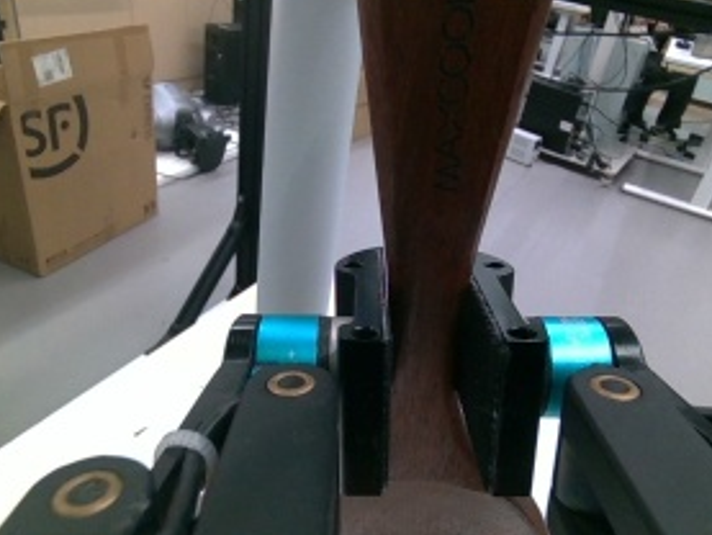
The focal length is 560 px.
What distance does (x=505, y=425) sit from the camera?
8.2 cm

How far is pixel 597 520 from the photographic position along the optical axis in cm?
7.0

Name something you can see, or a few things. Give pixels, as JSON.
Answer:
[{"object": "pole", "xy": [304, 127]}]

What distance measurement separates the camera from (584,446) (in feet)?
0.21

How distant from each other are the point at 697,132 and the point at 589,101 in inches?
48.61

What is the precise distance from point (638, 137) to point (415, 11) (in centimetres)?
403.5

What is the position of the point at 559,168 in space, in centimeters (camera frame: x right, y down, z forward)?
(114.7, -55.8, 313.0)

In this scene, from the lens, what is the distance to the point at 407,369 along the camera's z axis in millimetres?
96

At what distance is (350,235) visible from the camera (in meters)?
2.17

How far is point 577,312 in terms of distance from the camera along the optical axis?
74.34 inches

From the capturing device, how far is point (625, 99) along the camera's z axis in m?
3.22

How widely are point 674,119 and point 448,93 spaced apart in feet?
14.09

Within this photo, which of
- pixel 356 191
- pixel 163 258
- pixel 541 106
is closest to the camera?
pixel 163 258

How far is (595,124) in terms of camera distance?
3.16 meters

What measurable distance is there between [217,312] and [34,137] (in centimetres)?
113.9

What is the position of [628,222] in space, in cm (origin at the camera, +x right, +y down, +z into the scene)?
(128.7, -21.2, 260.5)

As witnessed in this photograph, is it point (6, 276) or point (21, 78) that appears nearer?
point (21, 78)

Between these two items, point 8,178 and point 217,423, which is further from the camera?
point 8,178
